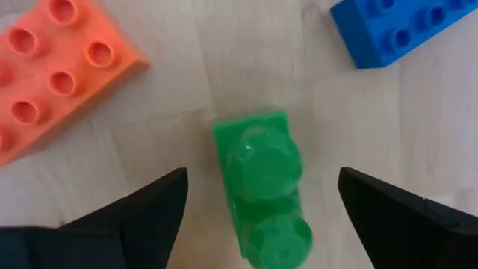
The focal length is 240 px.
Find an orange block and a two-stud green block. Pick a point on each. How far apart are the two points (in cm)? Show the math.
Orange block: at (51, 71), depth: about 8.2 cm
Two-stud green block: at (261, 179), depth: about 8.7 cm
Difference across the image: about 8.1 cm
Depth difference = 8.7 - 8.2 = 0.5 cm
Straight-line distance = sqrt(difference across the image^2 + depth difference^2) = sqrt(8.1^2 + 0.5^2) = 8.1 cm
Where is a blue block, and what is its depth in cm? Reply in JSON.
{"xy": [392, 30], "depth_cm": 9.6}
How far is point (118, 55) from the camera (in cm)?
8.4
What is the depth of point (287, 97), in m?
0.117
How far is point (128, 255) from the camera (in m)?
0.061
